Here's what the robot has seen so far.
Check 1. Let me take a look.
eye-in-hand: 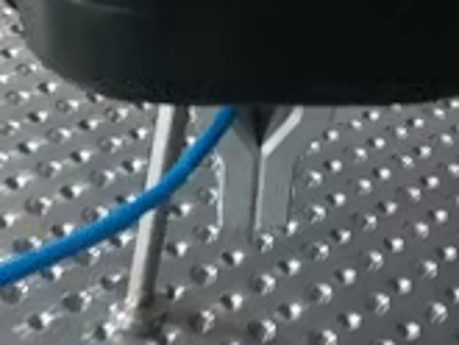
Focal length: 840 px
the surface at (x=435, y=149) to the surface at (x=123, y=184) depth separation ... 5.5 cm
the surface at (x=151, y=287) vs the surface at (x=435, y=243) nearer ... The surface at (x=151, y=287)
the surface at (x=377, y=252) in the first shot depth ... 31.0 cm
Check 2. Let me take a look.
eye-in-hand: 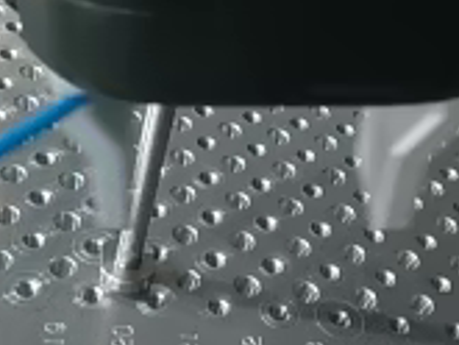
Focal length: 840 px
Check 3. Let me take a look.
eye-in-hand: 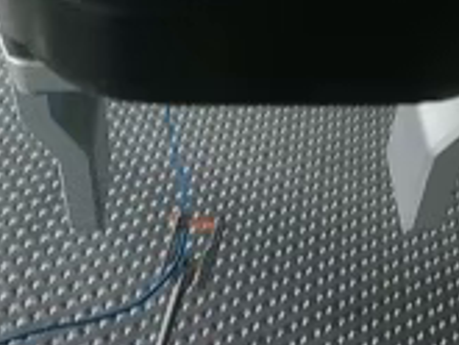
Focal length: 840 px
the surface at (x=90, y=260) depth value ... 69.9 cm
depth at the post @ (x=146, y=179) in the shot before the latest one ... 23.5 cm
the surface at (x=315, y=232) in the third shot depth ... 79.3 cm
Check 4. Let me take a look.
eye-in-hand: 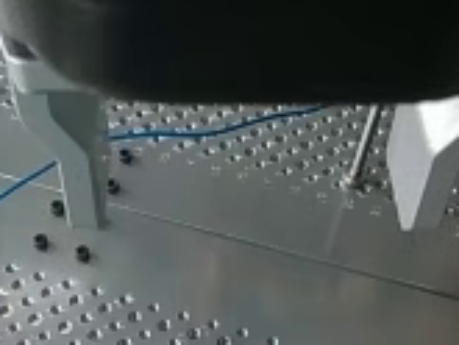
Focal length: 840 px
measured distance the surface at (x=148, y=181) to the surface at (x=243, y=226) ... 7.7 cm
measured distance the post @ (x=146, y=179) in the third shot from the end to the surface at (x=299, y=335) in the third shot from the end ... 7.3 cm
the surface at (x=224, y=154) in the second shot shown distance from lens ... 32.1 cm
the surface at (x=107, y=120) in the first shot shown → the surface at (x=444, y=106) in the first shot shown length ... 15.6 cm
